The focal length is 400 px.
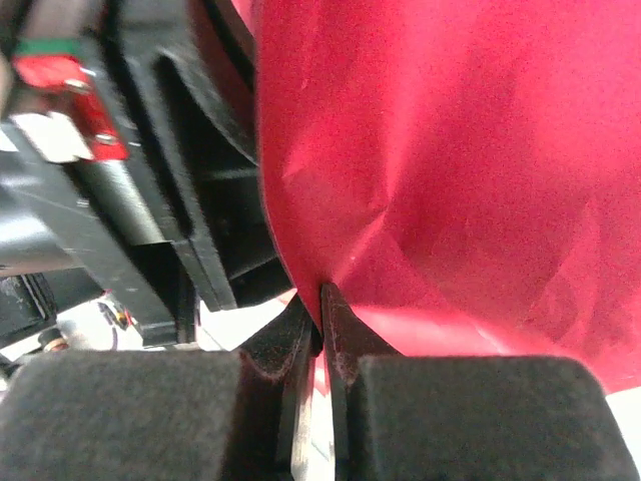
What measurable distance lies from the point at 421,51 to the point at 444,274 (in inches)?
3.41

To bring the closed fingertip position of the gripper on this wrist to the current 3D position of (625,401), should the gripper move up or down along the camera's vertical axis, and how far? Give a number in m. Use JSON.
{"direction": "down", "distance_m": 0.041}

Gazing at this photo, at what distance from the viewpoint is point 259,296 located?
13.8 centimetres

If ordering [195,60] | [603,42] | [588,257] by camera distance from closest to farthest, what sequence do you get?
[195,60]
[603,42]
[588,257]

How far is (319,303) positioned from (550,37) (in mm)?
104

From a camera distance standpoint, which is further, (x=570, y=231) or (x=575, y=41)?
(x=570, y=231)

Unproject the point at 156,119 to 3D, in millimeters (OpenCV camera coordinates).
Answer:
(-29, -20, 67)

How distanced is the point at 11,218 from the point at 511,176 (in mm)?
146

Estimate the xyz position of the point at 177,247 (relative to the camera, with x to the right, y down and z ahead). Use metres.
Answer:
(-0.036, 0.002, 0.097)

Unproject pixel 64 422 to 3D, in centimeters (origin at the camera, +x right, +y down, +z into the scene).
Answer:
(-2.0, 1.5, 3.1)

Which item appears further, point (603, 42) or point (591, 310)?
point (591, 310)

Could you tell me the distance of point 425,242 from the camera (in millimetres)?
163

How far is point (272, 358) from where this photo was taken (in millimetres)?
77

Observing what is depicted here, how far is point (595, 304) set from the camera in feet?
0.461

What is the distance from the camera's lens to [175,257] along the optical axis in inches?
4.39

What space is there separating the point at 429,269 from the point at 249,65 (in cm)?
10.9

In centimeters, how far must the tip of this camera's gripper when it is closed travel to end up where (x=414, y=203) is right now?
5.1

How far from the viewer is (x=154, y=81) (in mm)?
61

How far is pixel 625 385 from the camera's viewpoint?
14.2 centimetres

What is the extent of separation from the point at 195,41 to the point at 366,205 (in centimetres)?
10.1

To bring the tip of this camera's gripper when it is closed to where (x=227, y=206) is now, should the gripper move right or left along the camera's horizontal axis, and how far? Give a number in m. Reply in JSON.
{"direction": "left", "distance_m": 0.025}

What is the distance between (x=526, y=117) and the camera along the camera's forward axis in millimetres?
128

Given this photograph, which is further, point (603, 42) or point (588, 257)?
point (588, 257)

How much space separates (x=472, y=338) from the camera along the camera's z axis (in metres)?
0.170

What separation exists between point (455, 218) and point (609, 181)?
0.167 ft

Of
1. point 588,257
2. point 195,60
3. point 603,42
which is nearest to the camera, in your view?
point 195,60

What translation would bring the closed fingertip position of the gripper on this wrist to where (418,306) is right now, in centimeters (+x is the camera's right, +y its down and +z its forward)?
(4.4, 1.0, 2.4)
